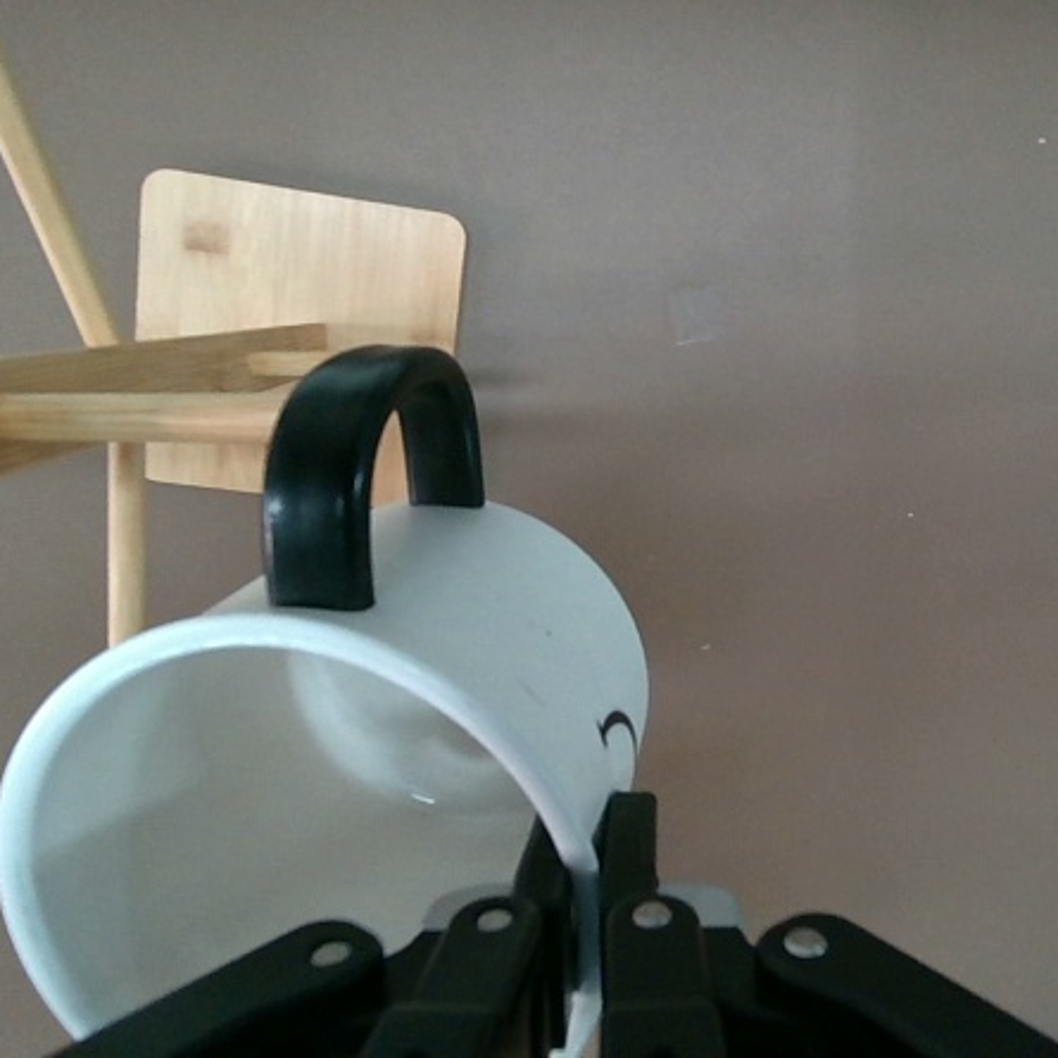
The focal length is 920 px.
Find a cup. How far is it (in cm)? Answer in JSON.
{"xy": [345, 742], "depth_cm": 21.1}
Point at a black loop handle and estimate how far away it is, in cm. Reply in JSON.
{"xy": [319, 474], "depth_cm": 12.8}
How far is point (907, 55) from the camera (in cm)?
49.0
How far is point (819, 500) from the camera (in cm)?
53.7
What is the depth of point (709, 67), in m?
0.48
